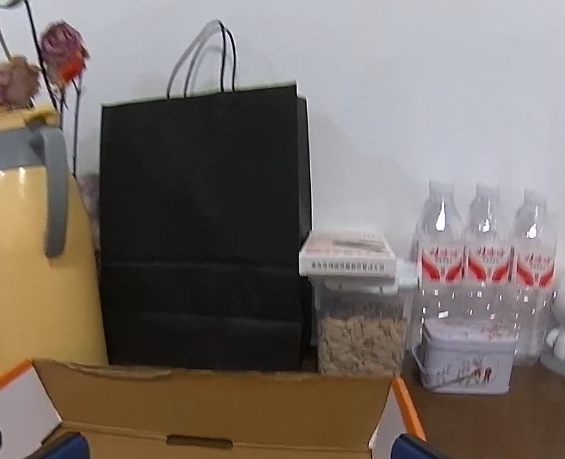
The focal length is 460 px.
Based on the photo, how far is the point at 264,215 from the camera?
0.505m

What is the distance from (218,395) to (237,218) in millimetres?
214

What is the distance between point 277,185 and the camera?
0.497 meters

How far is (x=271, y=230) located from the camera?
1.654ft

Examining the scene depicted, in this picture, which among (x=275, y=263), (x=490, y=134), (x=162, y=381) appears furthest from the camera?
(x=490, y=134)

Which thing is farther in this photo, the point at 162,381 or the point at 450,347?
the point at 450,347

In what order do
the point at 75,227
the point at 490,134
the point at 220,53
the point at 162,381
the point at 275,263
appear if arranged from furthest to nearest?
the point at 220,53, the point at 490,134, the point at 275,263, the point at 75,227, the point at 162,381

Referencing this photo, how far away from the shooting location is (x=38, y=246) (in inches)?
16.18

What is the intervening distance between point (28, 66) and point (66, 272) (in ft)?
0.820

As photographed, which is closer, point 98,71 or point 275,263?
point 275,263

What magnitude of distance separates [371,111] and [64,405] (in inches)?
19.51

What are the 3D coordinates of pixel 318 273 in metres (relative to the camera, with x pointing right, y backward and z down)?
(0.036, -0.457, 0.043)

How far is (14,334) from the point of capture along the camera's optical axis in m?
0.411

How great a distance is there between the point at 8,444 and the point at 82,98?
0.522 m

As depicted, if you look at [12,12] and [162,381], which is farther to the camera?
[12,12]

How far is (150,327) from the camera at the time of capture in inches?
21.44

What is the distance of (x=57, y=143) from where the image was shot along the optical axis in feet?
1.279

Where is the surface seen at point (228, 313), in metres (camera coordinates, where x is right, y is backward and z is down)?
(-0.061, -0.524, 0.096)

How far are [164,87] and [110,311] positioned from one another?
320 millimetres

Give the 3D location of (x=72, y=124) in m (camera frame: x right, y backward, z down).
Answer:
(-0.313, -0.648, -0.173)

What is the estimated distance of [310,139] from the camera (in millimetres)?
603

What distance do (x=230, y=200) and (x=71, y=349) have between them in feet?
0.771

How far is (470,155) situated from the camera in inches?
22.41
